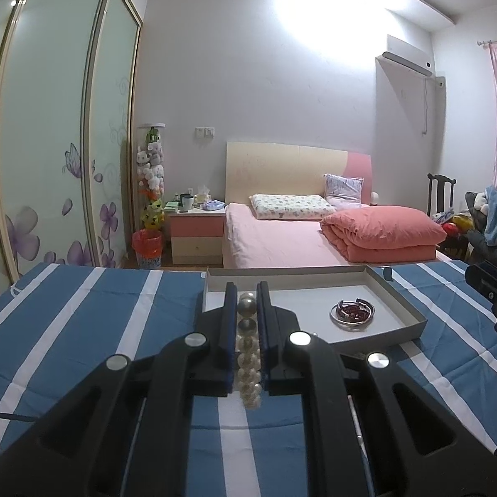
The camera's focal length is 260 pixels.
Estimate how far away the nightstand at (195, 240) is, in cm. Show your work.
Physical span ≈ 46.4 cm
Opposite edges: (195, 208), (196, 264)
Span in the image = √((196 − 195)² + (264 − 208)²) = 56 px
Depth = focal length × physical span ÷ span in the image = 260 × 46.4 ÷ 56 = 215.4 cm
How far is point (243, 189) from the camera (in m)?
2.260
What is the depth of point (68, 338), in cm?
27.1
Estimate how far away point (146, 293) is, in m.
0.413
